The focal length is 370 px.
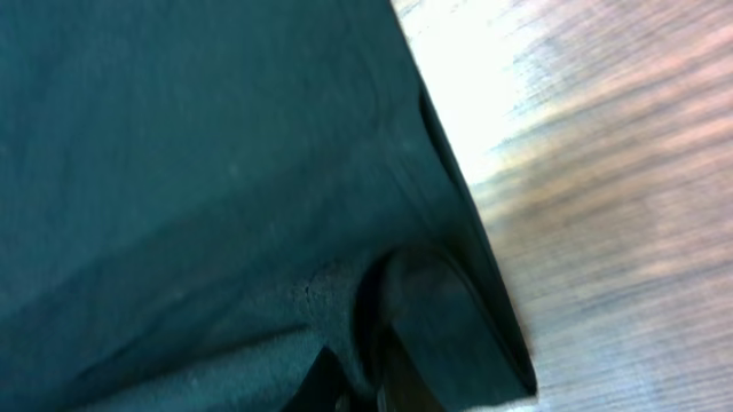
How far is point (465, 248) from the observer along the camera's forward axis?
151 millimetres

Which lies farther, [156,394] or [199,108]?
[156,394]

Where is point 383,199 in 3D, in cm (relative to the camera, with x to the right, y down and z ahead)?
(0.8, -0.2, 15.7)

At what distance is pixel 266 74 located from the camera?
0.542 ft

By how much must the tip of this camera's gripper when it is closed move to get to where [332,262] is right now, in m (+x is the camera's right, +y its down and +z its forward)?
(-0.013, -0.009, 0.072)

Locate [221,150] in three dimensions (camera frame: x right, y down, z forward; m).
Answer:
(-0.068, -0.026, 0.177)

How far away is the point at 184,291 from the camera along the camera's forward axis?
195mm

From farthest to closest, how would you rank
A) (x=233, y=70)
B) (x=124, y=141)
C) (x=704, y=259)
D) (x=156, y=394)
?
(x=156, y=394) > (x=124, y=141) > (x=233, y=70) > (x=704, y=259)

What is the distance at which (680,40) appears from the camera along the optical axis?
0.122m

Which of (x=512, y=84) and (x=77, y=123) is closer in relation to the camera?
(x=512, y=84)

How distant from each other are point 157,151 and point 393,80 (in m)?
0.124

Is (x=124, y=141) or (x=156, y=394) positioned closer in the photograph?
(x=124, y=141)

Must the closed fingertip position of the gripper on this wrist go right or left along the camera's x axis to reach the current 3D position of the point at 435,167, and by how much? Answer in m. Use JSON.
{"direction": "right", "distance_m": 0.029}

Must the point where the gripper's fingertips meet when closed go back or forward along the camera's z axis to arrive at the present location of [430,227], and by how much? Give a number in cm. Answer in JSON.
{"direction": "forward", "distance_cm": 5.9}

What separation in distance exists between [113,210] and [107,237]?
17 mm

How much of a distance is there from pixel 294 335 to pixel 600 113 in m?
0.159

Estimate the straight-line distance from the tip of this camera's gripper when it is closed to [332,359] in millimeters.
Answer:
26

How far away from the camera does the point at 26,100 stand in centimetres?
20.1

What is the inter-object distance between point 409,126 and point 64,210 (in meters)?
0.200

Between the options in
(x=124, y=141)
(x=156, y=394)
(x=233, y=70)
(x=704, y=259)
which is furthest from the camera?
(x=156, y=394)

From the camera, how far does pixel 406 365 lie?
67 millimetres

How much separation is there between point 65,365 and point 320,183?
20.9 cm

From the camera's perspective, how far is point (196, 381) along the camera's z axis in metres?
0.206

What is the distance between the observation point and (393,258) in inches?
6.30

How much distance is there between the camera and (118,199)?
0.649 feet

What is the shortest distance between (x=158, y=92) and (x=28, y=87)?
0.084m

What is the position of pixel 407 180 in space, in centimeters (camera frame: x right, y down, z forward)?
(1.8, -1.0, 15.3)
